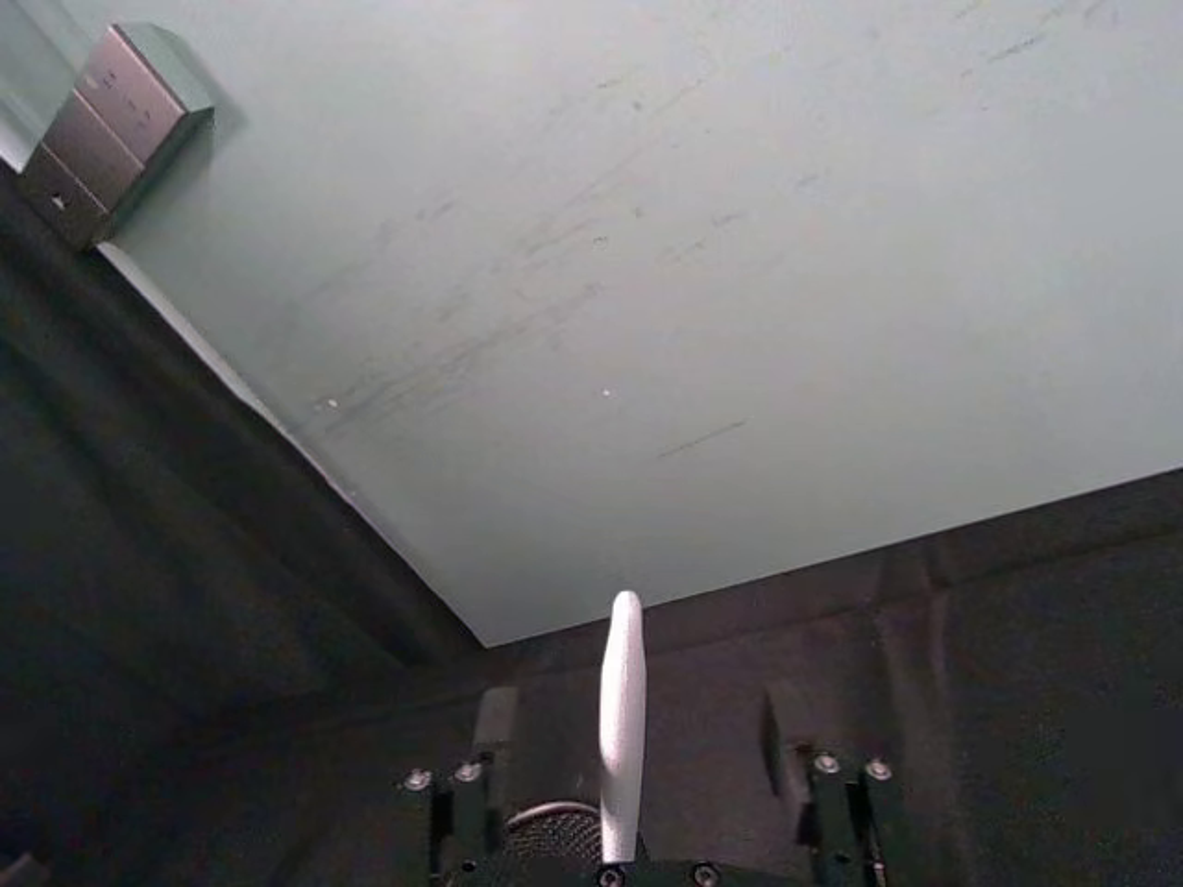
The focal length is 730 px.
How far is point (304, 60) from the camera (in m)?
0.65
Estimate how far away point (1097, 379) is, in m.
0.61
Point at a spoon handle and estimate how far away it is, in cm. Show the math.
Pixel: (623, 710)
Edges: (599, 729), (646, 729)
Size in the image = 646 - 599 = 47 px
Actual size ≈ 1.1 cm
Depth = focal length * actual size / size in the image = 730 * 1.1 / 47 = 17.1 cm
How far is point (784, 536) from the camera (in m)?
0.80
